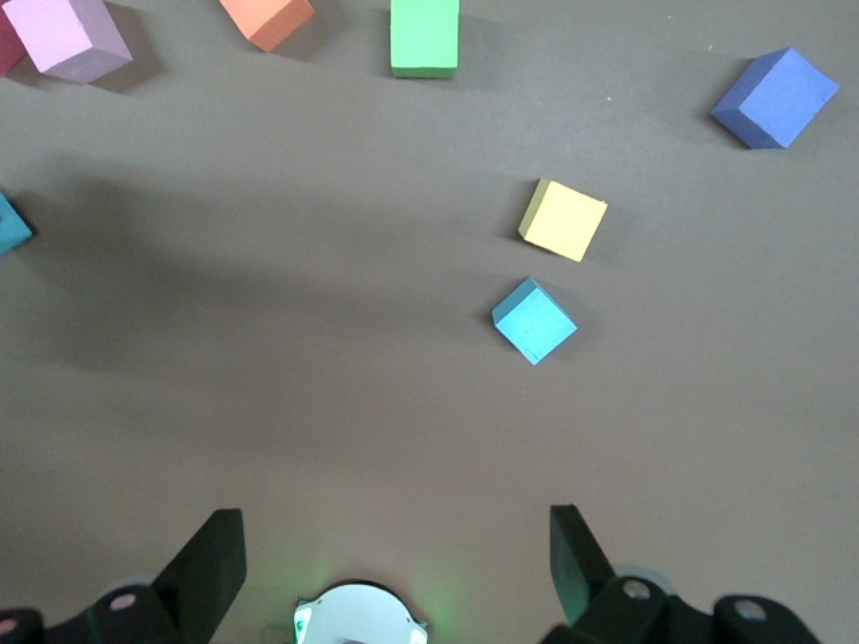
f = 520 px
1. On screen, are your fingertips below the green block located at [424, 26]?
Yes.
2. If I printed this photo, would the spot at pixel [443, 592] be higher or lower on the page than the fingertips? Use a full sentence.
In the photo, the spot at pixel [443, 592] appears lower than the fingertips.
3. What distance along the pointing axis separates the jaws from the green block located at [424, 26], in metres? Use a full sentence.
The along-axis distance from the fingertips to the green block located at [424, 26] works out to 0.325 metres.
